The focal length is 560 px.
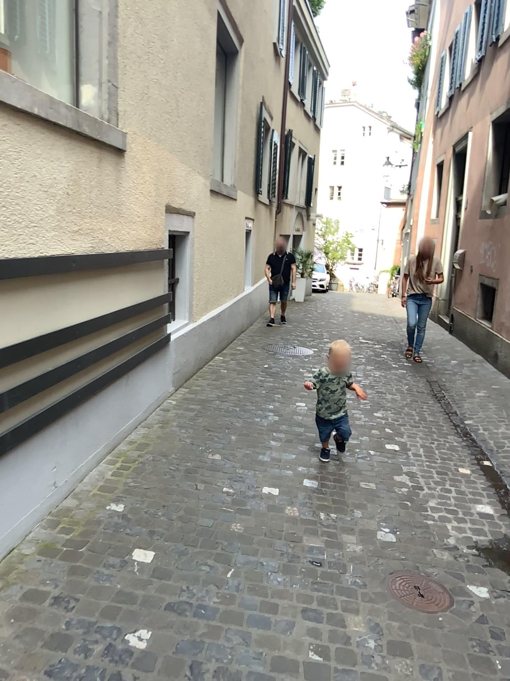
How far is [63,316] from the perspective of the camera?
2.86m

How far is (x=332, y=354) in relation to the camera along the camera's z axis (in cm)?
380

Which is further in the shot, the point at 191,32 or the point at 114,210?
the point at 191,32

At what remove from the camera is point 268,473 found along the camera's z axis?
3566 millimetres

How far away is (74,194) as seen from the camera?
2.89 metres

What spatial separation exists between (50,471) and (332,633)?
1.48 meters

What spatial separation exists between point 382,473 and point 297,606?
165 centimetres

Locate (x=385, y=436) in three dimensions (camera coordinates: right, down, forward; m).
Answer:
(1.05, 0.82, 4.51)

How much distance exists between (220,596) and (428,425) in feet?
9.95

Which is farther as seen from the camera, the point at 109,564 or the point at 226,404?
the point at 226,404

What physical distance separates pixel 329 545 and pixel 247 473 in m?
0.86

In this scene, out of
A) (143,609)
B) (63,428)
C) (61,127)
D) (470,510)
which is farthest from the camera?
(470,510)

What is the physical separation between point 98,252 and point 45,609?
1881 mm

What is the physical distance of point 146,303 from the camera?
4168 mm

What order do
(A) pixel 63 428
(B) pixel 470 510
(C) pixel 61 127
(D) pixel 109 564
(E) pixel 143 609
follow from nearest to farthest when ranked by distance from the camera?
1. (E) pixel 143 609
2. (D) pixel 109 564
3. (C) pixel 61 127
4. (A) pixel 63 428
5. (B) pixel 470 510

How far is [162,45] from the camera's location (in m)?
4.16

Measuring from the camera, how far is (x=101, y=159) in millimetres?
3193

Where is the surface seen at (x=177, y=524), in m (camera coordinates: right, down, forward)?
(-0.38, 0.95, 2.81)

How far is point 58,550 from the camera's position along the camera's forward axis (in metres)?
2.44

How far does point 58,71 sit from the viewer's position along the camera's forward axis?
3.33 metres

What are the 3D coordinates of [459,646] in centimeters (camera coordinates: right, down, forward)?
(79, 121, 218)

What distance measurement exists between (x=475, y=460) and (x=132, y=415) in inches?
98.0

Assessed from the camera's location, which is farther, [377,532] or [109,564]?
[377,532]
